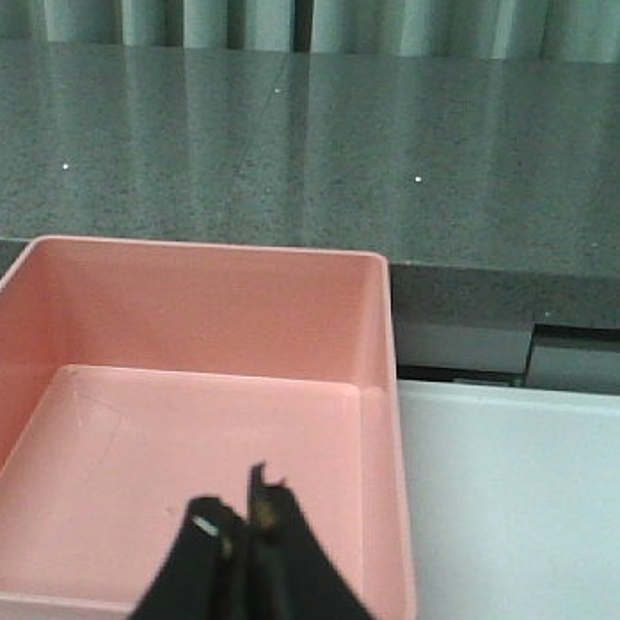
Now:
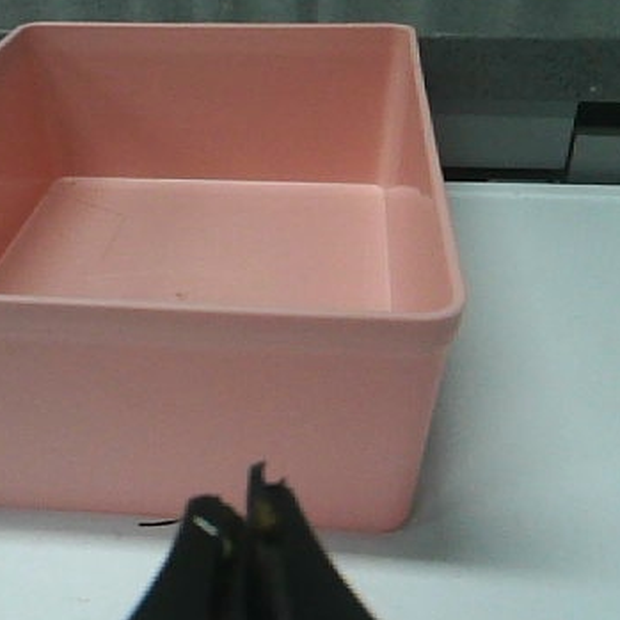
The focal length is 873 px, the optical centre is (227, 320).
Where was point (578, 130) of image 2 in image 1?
[536, 342]
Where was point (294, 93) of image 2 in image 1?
[279, 306]
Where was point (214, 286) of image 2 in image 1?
hidden
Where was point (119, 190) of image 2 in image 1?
[118, 383]
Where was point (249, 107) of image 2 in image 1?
[238, 315]
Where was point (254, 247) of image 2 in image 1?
[240, 454]
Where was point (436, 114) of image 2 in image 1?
[407, 323]
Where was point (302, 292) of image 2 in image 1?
hidden
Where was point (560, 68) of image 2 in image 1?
[518, 294]
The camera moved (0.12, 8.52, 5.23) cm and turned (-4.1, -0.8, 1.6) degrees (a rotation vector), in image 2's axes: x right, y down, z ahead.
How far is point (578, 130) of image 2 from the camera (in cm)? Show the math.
In image 1: (536, 342)
Lens distortion: small
Corrected for the turn = (536, 342) rotated by (4.1, 0.8, -1.6) degrees = (550, 271)
Disparity in y = 271 − 130 = 141 px
Pixels from centre = 271 − 320 = -49 px
Depth = (focal length × move down − pixels from centre × move ahead) / disparity = (873 × 8.52 − (-49) × 5.23) / 141 = (7437.96 − (-256.27)) / 141 = 7694.23 / 141 = 54.6 cm
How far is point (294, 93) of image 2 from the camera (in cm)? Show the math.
In image 1: (279, 306)
Lens distortion: small
Corrected for the turn = (279, 306) rotated by (4.1, 0.8, -1.6) degrees = (290, 242)
Disparity in y = 242 − 93 = 149 px
Pixels from centre = 242 − 320 = -78 px
Depth = (focal length × move down − pixels from centre × move ahead) / disparity = (873 × 8.52 − (-78) × 5.23) / 149 = (7437.96 − (-407.94)) / 149 = 7845.9 / 149 = 52.7 cm
